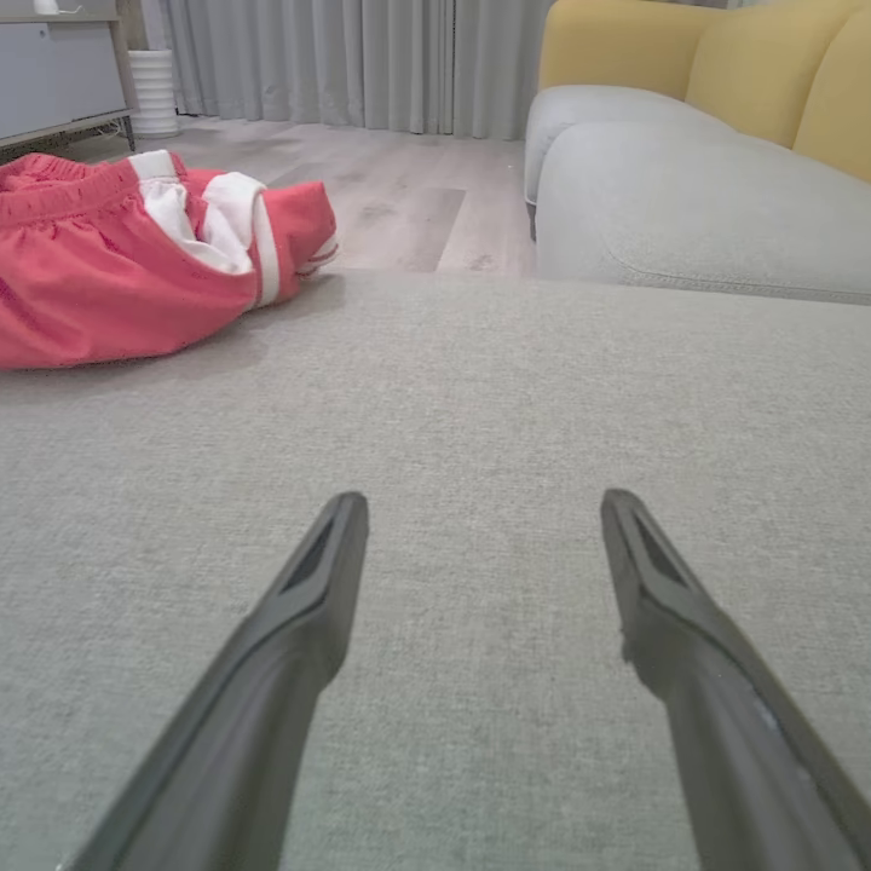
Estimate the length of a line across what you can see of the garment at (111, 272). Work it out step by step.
Actual size ≈ 9.6 cm
Opposite edges: (108, 162), (114, 361)
Size in the image = √((114 − 108)² + (361 − 162)²) = 199 px
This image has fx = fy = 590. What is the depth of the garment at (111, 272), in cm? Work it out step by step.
Distance from the camera = focal length × actual size ÷ size in the image = 590 × 9.6 ÷ 199 = 28.5 cm
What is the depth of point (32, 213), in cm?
27.0
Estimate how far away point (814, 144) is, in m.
1.35
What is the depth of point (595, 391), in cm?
28.5
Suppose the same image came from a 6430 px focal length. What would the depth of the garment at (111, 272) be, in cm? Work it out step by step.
Distance from the camera = focal length × actual size ÷ size in the image = 6430 × 9.6 ÷ 199 = 310.2 cm
